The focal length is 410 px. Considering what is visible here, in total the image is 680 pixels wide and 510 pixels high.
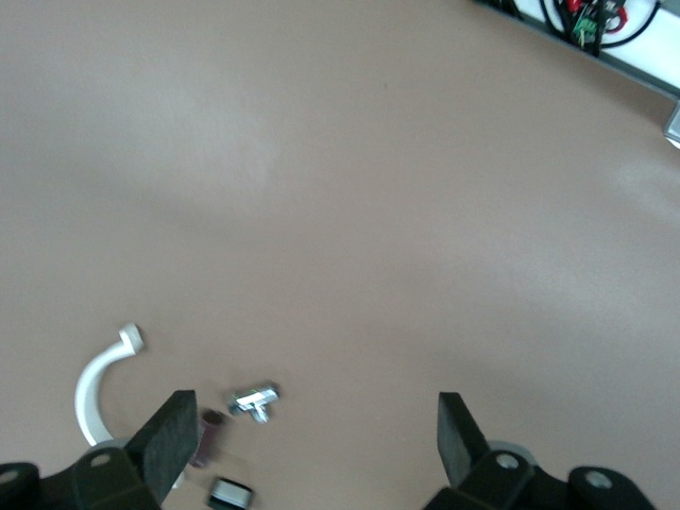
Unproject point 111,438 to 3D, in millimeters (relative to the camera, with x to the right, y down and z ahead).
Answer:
(-289, 222, 508)

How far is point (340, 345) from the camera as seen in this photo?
48.7cm

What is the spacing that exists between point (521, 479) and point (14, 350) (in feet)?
1.964

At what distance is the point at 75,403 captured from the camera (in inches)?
19.83

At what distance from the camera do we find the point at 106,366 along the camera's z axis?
0.496 meters

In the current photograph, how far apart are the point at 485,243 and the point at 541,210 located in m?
0.072

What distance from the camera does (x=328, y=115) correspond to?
453 millimetres

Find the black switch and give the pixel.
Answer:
[230,492]

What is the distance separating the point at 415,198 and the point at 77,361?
1.479 ft

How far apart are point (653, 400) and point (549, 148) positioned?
0.327 meters

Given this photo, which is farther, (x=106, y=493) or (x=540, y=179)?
(x=540, y=179)

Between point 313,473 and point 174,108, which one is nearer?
point 174,108

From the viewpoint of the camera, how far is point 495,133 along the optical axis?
1.481 feet

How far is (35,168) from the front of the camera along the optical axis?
0.468 m

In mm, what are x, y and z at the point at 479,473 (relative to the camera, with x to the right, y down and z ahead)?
(34, 53, 101)

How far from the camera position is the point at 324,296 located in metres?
0.480

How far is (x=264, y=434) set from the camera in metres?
0.504

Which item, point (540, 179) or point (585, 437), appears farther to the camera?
point (585, 437)
